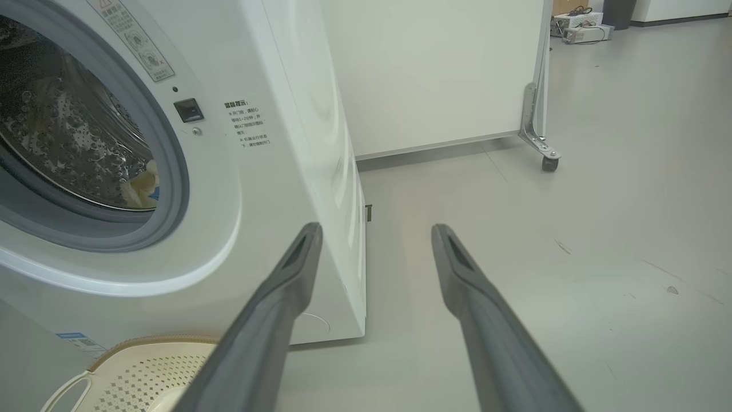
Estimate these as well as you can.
Looking through the camera, point column 149, row 338 is about 42 centimeters away.
The depth of point column 370, row 78 is 79 centimeters.
Between point column 287, row 15 and point column 124, row 122, the nearer to the camera turns out to be point column 287, row 15.
Point column 598, row 234 lies at roughly 61 centimeters from the camera.
The camera sees point column 74, row 23 at a depth of 21 centimeters.
The 3D distance between point column 370, row 78 and point column 287, row 15 comes to 53 centimeters.
